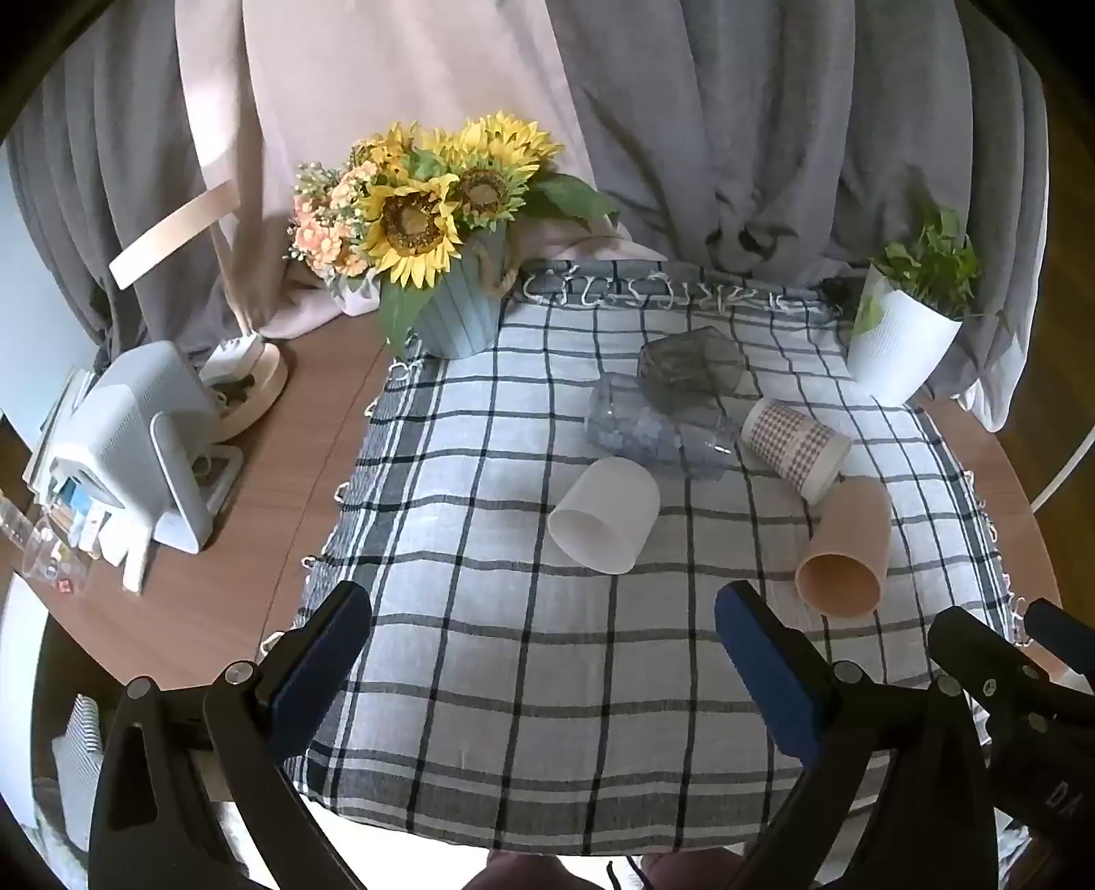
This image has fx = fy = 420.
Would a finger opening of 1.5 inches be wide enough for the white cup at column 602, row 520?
No.

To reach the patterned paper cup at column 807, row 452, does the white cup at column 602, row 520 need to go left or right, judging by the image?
Right.

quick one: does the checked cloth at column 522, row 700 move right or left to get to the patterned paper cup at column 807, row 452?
Right.

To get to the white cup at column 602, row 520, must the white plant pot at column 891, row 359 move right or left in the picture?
Left.

